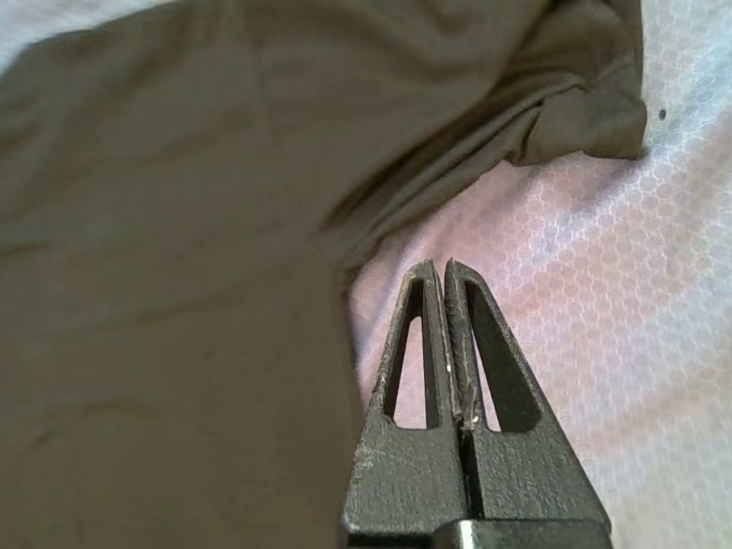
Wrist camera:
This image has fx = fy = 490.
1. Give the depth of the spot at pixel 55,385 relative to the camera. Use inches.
13.9 in
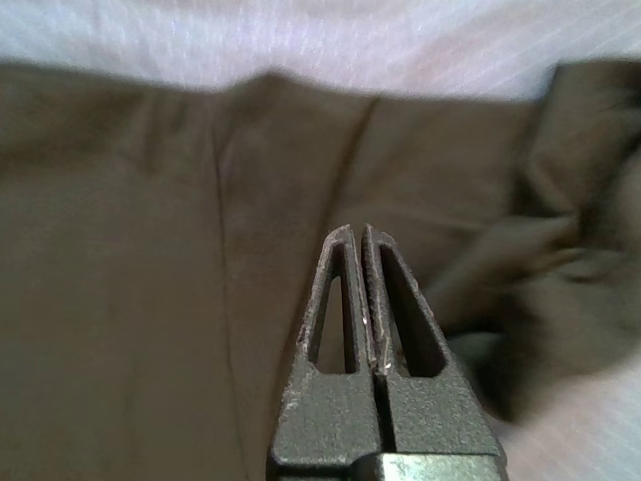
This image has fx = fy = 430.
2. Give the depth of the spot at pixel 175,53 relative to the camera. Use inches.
7.0 in
